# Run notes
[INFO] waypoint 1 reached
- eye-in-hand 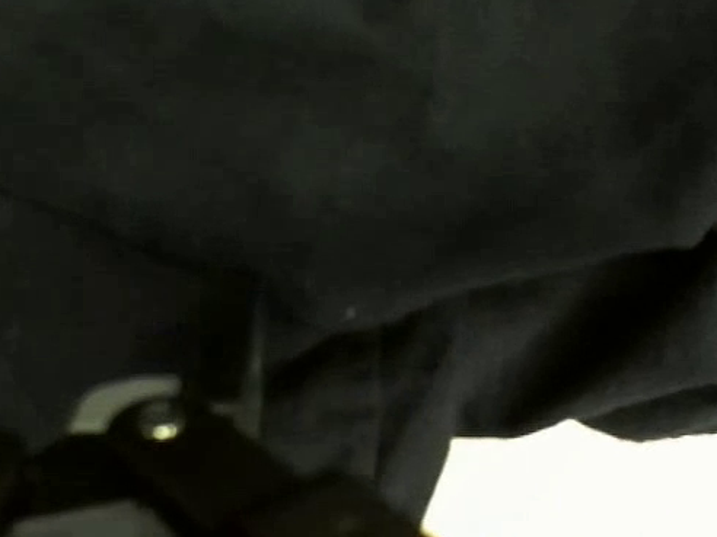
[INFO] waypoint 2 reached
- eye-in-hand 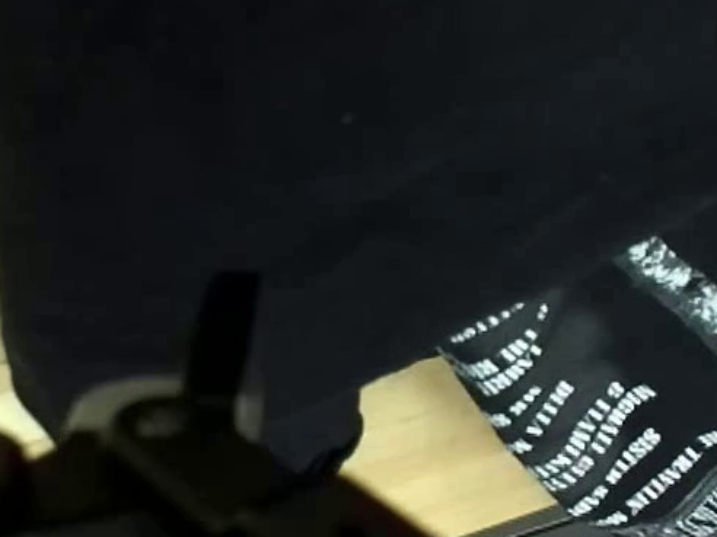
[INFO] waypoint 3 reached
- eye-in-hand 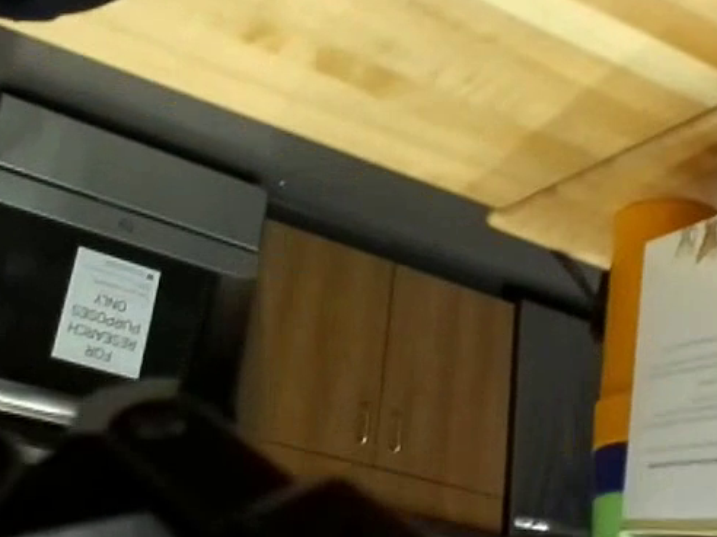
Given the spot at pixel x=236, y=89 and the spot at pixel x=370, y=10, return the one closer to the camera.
spot at pixel x=370, y=10
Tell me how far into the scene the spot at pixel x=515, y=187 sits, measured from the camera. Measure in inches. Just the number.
26.1
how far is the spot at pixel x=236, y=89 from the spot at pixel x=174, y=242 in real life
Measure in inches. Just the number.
79.6
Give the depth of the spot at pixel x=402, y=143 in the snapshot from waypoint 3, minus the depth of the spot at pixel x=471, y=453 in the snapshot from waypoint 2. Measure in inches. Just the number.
7.8
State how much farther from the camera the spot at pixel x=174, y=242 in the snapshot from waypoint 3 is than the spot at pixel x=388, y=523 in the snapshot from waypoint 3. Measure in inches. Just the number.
97.7
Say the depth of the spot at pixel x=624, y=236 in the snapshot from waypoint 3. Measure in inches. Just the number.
25.7
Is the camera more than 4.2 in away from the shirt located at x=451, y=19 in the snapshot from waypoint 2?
Yes
